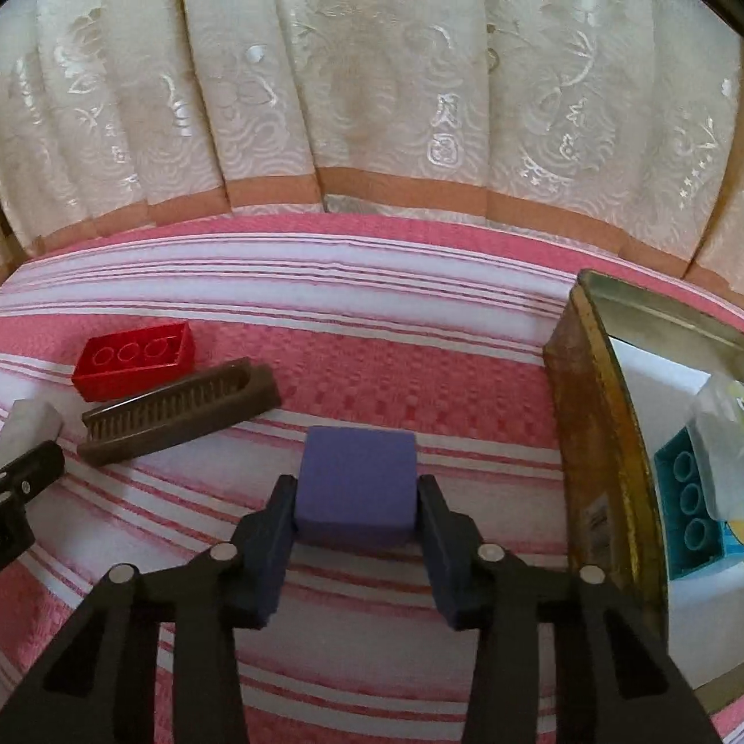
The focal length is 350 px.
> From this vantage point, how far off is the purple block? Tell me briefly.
About 4.4 inches.
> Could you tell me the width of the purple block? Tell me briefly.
1.5 inches, roughly.
